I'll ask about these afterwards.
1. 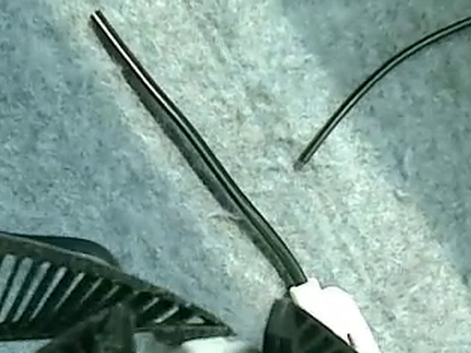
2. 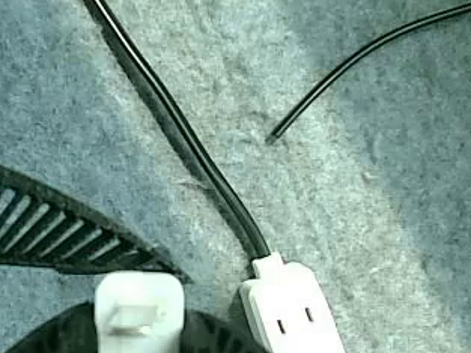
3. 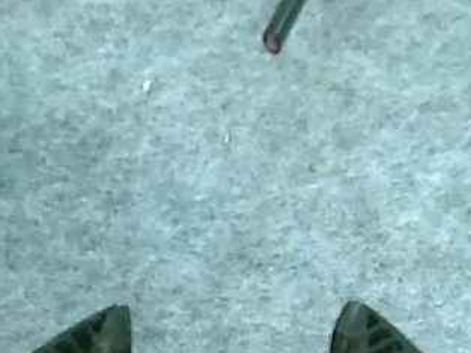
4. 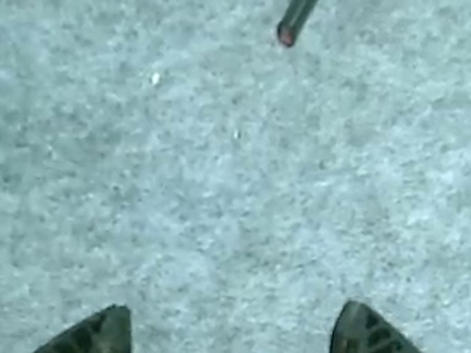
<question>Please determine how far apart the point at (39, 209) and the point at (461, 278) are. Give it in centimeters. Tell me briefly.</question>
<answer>approx 9.2 centimeters</answer>
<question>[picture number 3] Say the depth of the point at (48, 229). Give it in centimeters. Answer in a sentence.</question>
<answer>It's 13.2 centimeters away.</answer>
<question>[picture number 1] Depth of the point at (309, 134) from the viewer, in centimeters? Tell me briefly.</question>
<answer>Around 27.5 centimeters.</answer>
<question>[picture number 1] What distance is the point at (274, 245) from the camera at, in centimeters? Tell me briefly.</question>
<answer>Depth: 27.2 centimeters.</answer>
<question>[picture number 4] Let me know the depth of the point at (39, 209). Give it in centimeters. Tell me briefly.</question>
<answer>About 12.9 centimeters from the camera.</answer>
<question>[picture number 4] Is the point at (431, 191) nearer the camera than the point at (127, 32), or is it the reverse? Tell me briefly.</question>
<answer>Closer: the point at (127, 32)</answer>
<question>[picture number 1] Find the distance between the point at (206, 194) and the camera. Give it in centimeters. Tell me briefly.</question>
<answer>Estimated at 26.7 centimeters.</answer>
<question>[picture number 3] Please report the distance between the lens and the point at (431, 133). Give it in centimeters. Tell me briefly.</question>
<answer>Around 14.6 centimeters.</answer>
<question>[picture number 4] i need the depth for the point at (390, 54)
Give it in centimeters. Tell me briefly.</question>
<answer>Estimated at 13.8 centimeters.</answer>
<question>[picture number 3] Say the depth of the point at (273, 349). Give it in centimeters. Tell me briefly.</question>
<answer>Estimated at 14.8 centimeters.</answer>
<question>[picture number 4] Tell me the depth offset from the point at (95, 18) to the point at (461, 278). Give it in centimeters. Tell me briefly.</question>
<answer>Around 3.0 centimeters deeper.</answer>
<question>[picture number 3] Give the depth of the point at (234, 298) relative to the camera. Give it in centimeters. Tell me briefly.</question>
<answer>14.4 centimeters or so.</answer>
